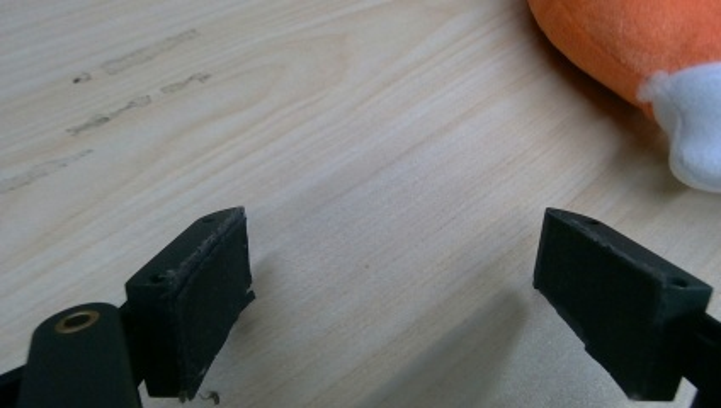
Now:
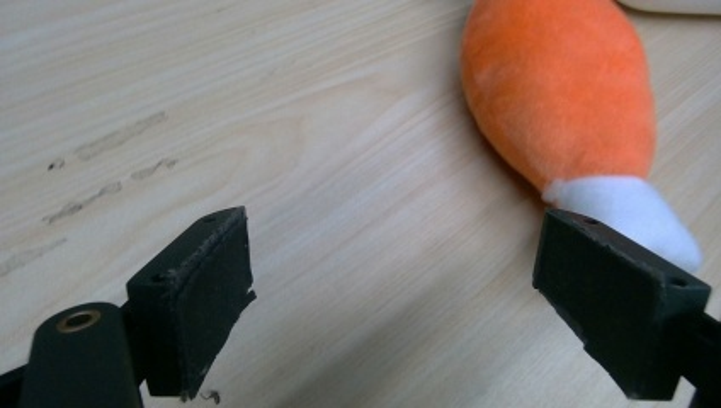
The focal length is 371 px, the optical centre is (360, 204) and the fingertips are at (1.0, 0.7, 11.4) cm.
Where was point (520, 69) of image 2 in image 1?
out of view
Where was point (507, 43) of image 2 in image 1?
out of view
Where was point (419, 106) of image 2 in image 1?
[475, 23]
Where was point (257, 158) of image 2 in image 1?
[297, 73]
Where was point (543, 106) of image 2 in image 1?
out of view
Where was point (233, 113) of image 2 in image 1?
[270, 29]
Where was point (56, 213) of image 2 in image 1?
[82, 125]
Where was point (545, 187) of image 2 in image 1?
[640, 85]
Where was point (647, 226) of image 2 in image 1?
out of view
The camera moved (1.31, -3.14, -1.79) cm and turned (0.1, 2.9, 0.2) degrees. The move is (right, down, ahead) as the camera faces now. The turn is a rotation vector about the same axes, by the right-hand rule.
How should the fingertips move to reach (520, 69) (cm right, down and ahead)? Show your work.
Same point in image 1: out of view, so can't triangulate
Depth ~ 14.3 cm
Right of the camera = (x - centre x) * depth / focal length = (520 - 360) * 14.3 / 371 = 6.2 cm
Down from the camera = (y - centre y) * depth / focal length = (69 - 204) * 14.3 / 371 = -5.2 cm
From the fingertips = (right, down, depth) - fingertips = (6.2, -5.2, 14.3) - (1.0, 0.7, 11.4) = (5.2, -5.9, 2.9) cm
Between the fingers? no
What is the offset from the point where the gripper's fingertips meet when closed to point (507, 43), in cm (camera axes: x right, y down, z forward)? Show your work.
Same point in image 1: out of view, so can't triangulate
Depth ~ 14.9 cm
Right of the camera = (x - centre x) * depth / focal length = (507 - 360) * 14.9 / 371 = 5.9 cm
Down from the camera = (y - centre y) * depth / focal length = (43 - 204) * 14.9 / 371 = -6.5 cm
From the fingertips = (right, down, depth) - fingertips = (5.9, -6.5, 14.9) - (1.0, 0.7, 11.4) = (4.9, -7.2, 3.5) cm
Between the fingers? no
